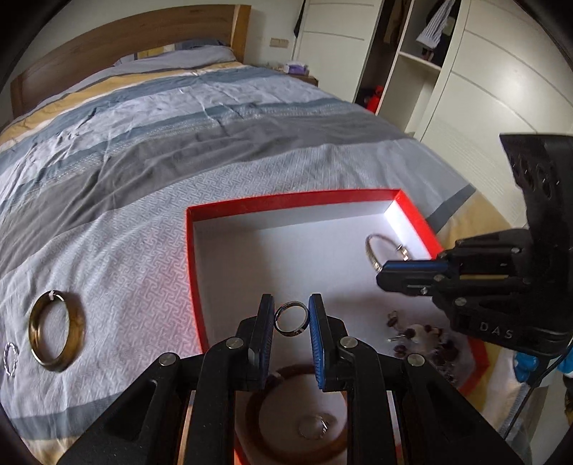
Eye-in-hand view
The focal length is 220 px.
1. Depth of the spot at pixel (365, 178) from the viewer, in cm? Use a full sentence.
From where the picture was taken, the spot at pixel (365, 178) is about 27.8 cm away.
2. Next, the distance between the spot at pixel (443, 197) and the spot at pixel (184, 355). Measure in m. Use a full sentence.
The direct distance between the spot at pixel (443, 197) and the spot at pixel (184, 355) works out to 0.391 m.
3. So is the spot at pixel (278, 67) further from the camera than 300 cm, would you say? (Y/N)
N.
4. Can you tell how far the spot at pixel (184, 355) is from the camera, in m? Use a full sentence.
In camera coordinates, the spot at pixel (184, 355) has a depth of 0.121 m.
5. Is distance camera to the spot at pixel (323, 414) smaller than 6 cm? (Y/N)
N.
